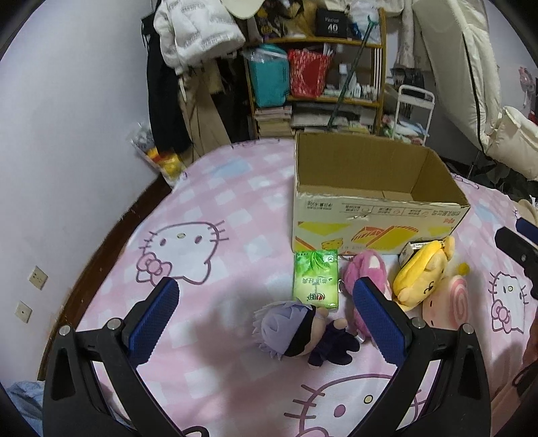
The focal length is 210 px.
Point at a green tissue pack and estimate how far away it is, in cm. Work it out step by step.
Pixel: (315, 279)
Opposite edges: (293, 279), (338, 279)
Size in the image = 338 - 293 = 45 px
Actual size ≈ 5.2 cm
Depth = focal length * actual size / size in the image = 210 * 5.2 / 45 = 24.3 cm
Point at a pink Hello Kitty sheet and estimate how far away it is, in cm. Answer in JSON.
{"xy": [208, 235], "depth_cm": 32.3}
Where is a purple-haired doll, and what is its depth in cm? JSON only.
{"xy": [299, 330], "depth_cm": 17.2}
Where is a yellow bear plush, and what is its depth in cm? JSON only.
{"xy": [420, 272], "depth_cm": 17.9}
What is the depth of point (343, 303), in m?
0.228
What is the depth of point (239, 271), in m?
0.271
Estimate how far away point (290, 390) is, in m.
0.163
